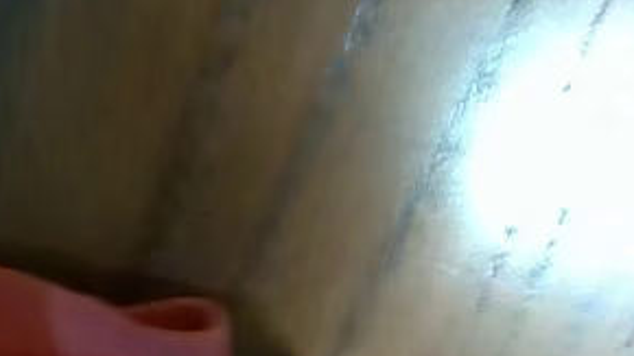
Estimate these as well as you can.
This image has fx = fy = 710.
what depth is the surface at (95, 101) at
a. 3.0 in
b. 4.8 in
a
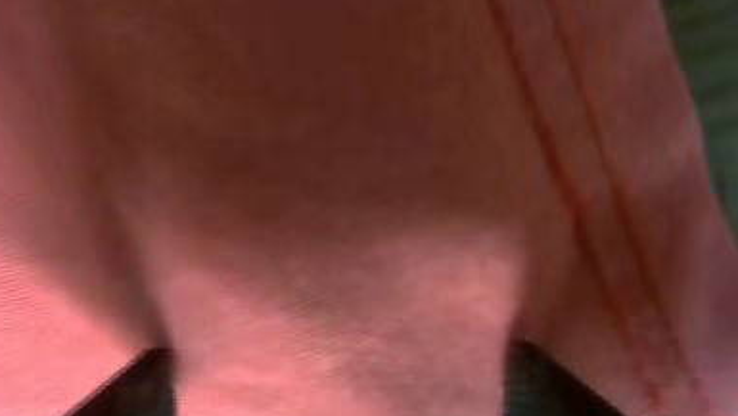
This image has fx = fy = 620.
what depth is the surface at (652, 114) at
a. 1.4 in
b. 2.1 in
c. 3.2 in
c
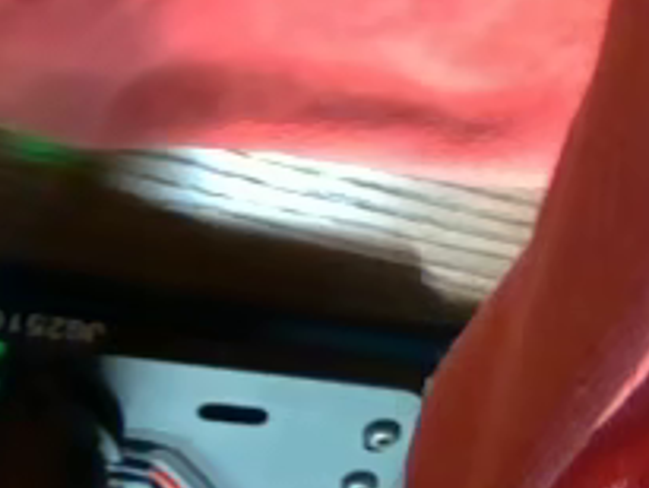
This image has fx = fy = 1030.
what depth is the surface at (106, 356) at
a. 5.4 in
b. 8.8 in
b
